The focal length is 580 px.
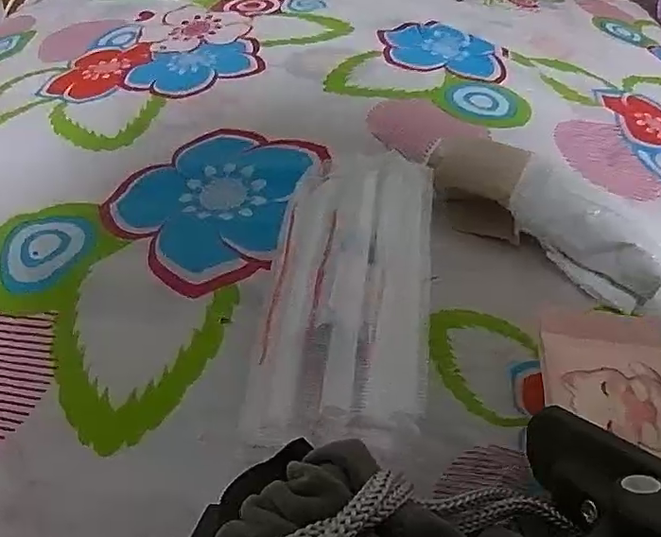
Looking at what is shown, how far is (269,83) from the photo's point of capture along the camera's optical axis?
272mm

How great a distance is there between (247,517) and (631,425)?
0.090 metres

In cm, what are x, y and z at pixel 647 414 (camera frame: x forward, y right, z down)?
(12.2, 7.6, 3.3)

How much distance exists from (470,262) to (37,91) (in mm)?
243

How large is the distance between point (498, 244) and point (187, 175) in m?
0.116

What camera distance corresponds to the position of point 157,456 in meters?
0.134

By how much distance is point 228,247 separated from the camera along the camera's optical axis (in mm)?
187

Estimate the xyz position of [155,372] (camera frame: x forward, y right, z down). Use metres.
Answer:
(0.152, -0.048, 0.027)

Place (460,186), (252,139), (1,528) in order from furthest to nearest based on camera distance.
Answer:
1. (252,139)
2. (460,186)
3. (1,528)

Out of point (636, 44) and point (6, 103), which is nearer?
point (6, 103)

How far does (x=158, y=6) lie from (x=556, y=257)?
31.9 centimetres

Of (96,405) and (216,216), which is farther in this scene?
(216,216)

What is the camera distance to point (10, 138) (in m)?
0.241

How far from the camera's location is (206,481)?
0.130 meters

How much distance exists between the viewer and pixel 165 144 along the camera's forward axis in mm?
232

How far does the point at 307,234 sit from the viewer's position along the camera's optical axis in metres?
0.165

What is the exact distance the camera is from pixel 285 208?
202mm

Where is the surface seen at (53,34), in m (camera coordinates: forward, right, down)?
(0.339, -0.185, -0.164)

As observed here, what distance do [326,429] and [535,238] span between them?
115 mm

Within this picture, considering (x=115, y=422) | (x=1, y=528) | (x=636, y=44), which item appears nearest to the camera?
(x=1, y=528)

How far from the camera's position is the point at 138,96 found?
0.263m

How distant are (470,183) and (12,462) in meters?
0.162
